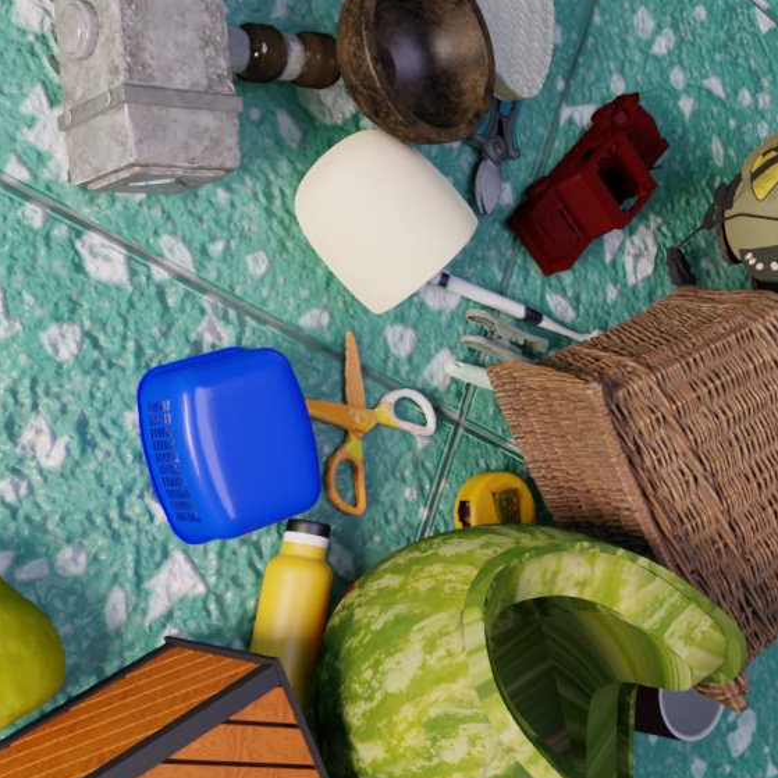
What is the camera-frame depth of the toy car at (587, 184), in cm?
100.3
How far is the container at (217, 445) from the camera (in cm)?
78.6
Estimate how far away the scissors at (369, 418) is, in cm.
87.4
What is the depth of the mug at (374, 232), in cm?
85.5
